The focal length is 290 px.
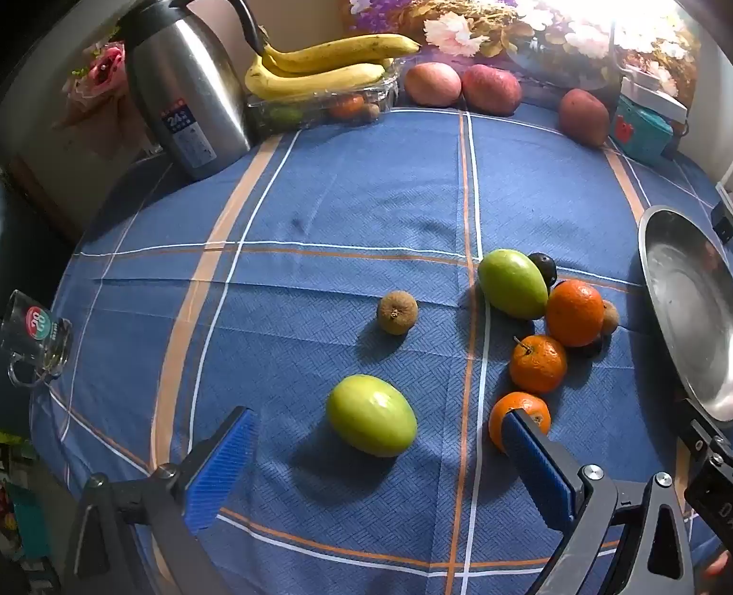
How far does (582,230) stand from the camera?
20.7 cm

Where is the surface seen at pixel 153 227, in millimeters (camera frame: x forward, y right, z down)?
(288, -267, -94)

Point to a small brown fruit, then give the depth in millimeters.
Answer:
(397, 312), 172 millimeters

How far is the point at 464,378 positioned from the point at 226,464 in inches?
5.61

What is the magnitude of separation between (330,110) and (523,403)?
35.4cm

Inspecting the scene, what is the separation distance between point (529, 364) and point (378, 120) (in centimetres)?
31.1

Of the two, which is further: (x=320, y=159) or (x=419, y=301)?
(x=320, y=159)

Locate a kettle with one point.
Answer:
(182, 93)

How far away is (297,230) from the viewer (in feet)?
0.789

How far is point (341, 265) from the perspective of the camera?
8.57 inches

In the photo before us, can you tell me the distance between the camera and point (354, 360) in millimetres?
184

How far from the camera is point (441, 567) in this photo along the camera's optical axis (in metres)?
0.114

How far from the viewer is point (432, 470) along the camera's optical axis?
0.477 ft

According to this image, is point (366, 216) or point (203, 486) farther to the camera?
point (366, 216)

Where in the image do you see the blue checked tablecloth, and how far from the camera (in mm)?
(325,202), 251 mm

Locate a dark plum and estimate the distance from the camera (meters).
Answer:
(545, 269), 0.175 meters

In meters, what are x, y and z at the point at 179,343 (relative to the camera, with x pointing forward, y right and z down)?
(0.207, -0.157, 0.035)

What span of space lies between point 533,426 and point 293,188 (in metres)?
0.272

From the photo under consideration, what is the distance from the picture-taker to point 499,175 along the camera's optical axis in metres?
0.244

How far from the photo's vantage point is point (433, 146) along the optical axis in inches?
10.73

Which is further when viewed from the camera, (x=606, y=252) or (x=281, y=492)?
(x=606, y=252)
